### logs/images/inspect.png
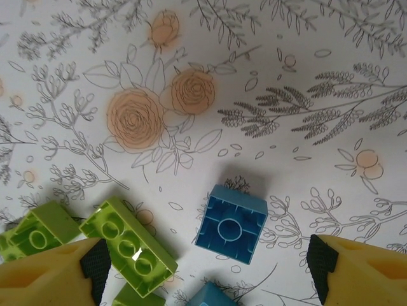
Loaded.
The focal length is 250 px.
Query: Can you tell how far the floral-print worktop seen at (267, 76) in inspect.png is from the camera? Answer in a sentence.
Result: Looking through the camera, the floral-print worktop seen at (267, 76) in inspect.png is about 13.7 cm away.
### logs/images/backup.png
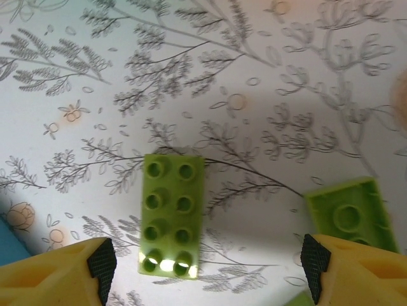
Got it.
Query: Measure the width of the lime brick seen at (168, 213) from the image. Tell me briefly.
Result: The lime brick seen at (168, 213) is roughly 3.0 cm across.
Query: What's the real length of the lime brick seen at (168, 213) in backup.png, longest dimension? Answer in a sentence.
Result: The physical length of the lime brick seen at (168, 213) in backup.png comes to roughly 6.2 cm.
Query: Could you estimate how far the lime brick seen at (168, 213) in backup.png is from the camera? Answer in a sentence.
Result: Looking through the camera, the lime brick seen at (168, 213) in backup.png is about 12.5 cm away.
